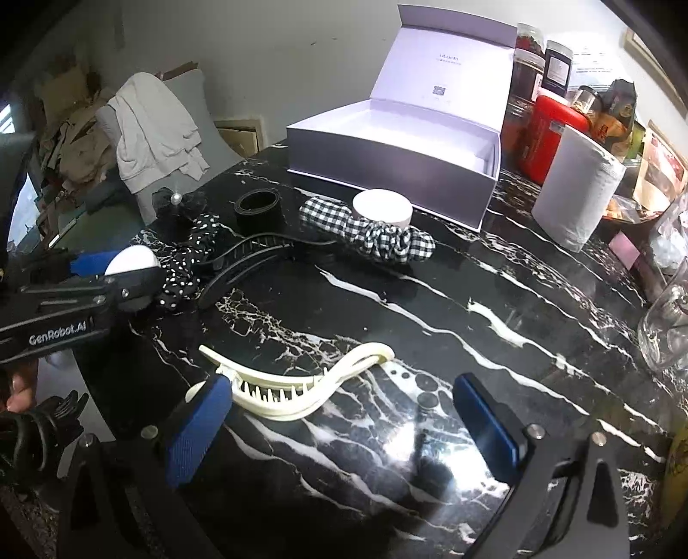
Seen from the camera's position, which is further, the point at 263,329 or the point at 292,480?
the point at 263,329

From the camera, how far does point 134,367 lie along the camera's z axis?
0.139 metres

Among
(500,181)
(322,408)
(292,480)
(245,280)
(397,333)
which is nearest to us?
(292,480)

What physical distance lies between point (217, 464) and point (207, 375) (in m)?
0.054

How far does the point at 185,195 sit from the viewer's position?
0.206m

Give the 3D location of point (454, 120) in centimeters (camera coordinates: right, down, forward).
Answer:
(17.4, -27.4, 31.5)

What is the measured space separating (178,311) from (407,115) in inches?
16.60

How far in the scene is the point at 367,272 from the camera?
0.190m

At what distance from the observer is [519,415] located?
12.3cm

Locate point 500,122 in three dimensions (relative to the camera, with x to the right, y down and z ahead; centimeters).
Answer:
(24.4, -26.8, 28.3)

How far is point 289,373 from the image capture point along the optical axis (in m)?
0.144

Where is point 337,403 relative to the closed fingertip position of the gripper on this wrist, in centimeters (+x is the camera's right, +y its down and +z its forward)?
(-0.3, 2.0, 0.4)

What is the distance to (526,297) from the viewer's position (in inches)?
6.96

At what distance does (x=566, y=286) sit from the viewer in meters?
0.185

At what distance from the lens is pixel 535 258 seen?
0.675 ft

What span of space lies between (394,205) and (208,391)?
7.39 inches

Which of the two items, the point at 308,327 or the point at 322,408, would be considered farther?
the point at 308,327

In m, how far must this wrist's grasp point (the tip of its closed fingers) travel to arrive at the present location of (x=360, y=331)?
0.036

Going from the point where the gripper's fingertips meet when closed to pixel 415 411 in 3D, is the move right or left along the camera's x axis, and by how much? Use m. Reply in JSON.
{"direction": "right", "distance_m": 0.039}

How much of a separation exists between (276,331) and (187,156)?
0.875 m

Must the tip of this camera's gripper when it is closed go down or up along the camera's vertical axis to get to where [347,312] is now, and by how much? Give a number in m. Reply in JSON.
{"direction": "up", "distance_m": 0.027}

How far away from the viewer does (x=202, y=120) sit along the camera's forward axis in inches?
27.62

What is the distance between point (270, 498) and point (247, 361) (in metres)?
0.081

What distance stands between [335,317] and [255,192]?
0.444 feet

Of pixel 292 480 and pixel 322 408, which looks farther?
pixel 322 408

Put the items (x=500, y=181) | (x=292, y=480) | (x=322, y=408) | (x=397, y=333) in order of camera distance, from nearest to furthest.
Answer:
(x=292, y=480) → (x=322, y=408) → (x=397, y=333) → (x=500, y=181)

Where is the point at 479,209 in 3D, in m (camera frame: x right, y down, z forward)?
(0.124, -0.079, 0.205)
